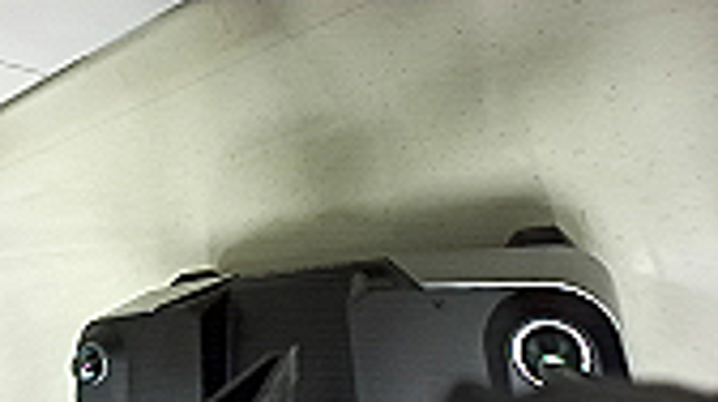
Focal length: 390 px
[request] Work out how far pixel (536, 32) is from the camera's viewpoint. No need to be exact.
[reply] That's 24 in.
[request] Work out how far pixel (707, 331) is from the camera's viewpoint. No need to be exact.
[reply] That's 19 in.
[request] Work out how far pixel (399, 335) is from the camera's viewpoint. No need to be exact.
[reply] That's 14 in.
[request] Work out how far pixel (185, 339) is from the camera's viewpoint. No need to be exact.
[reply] That's 18 in.
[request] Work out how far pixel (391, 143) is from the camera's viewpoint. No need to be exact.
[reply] That's 27 in.
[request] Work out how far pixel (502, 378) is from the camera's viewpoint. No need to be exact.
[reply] That's 13 in.
